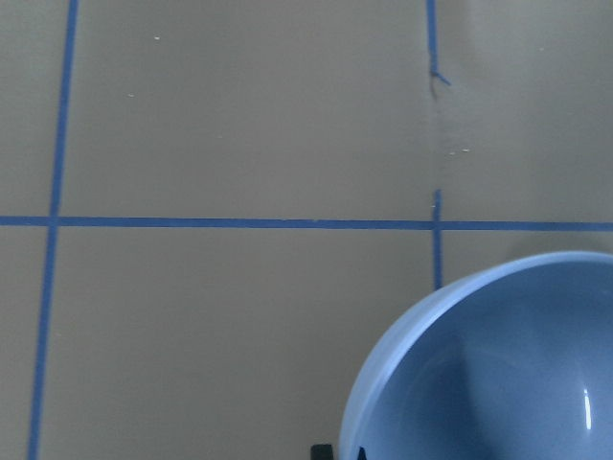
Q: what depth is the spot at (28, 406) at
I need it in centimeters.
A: It's 43.3 centimeters away.
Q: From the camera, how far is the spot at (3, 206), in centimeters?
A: About 45.6 centimeters.
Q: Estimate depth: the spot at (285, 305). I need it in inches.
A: 18.3 inches.
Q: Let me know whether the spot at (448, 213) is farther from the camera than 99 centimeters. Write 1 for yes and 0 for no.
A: 0
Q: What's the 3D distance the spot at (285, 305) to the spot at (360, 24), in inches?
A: 12.9 inches
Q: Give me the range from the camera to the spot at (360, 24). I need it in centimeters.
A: 50.8 centimeters or so.
